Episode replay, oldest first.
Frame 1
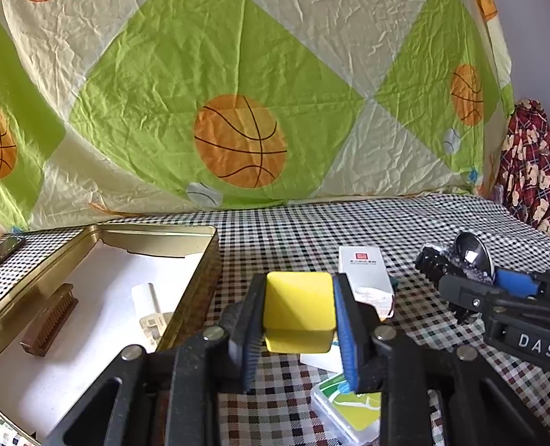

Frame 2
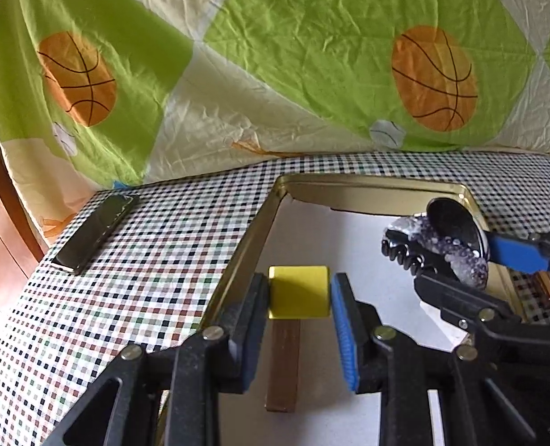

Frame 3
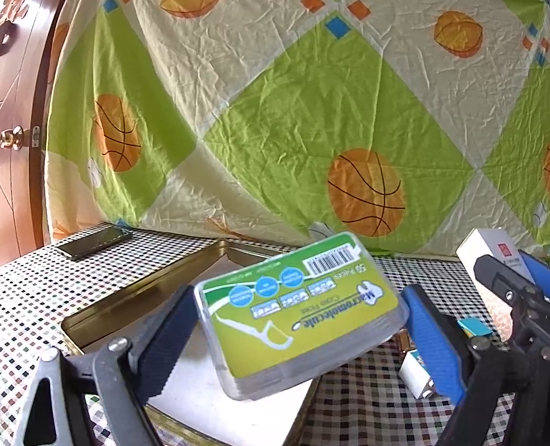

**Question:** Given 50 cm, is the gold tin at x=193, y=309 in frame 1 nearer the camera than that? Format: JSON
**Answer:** {"value": true}

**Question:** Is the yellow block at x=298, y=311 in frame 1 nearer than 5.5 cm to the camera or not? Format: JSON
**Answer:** {"value": false}

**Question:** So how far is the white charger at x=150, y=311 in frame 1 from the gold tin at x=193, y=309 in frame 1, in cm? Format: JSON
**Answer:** {"value_cm": 3.7}

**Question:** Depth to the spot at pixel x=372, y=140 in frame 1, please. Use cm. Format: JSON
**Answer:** {"value_cm": 48.4}

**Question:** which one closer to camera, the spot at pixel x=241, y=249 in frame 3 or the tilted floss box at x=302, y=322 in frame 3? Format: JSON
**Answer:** {"value": "tilted floss box at x=302, y=322 in frame 3"}

